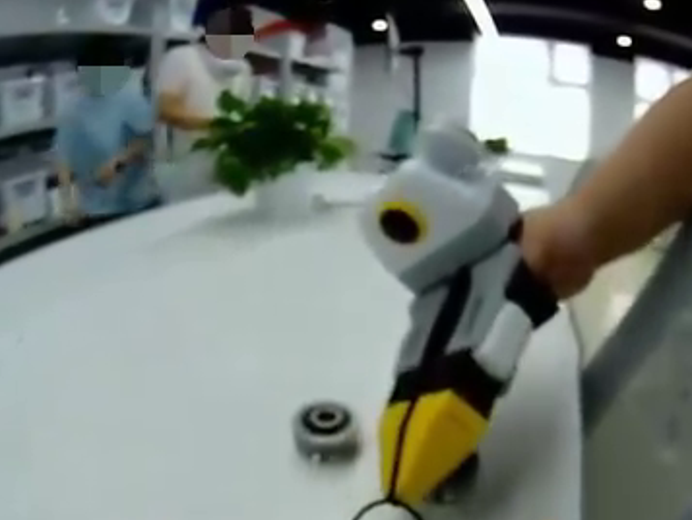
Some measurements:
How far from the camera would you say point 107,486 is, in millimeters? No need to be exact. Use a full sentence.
From the viewpoint of this photo, point 107,486 is 196 mm away.
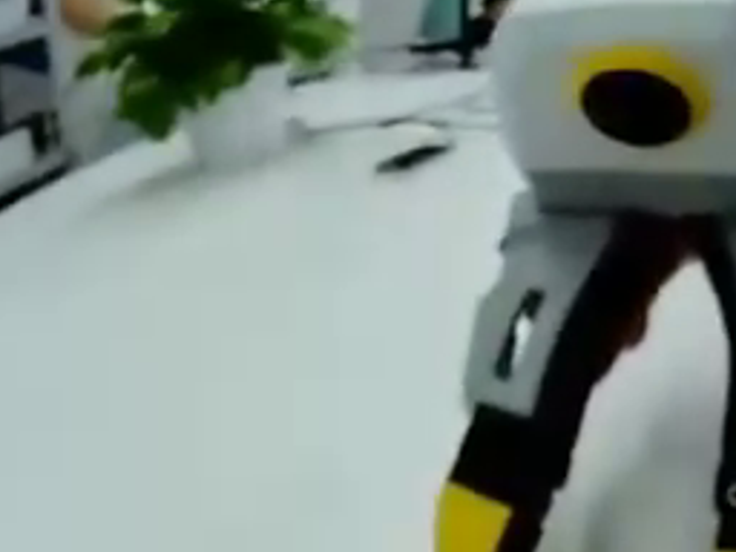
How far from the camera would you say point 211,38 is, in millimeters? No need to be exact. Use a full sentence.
From the viewpoint of this photo, point 211,38 is 711 mm away.
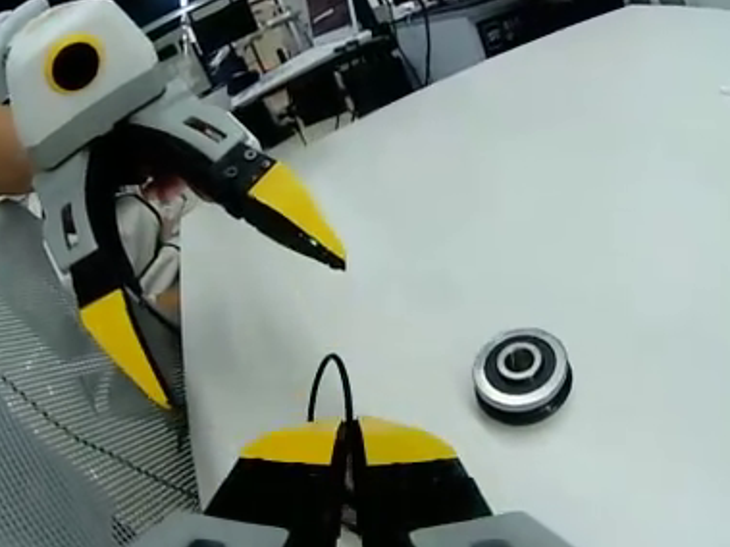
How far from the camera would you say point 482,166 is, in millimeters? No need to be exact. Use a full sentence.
From the viewpoint of this photo, point 482,166 is 350 mm away.
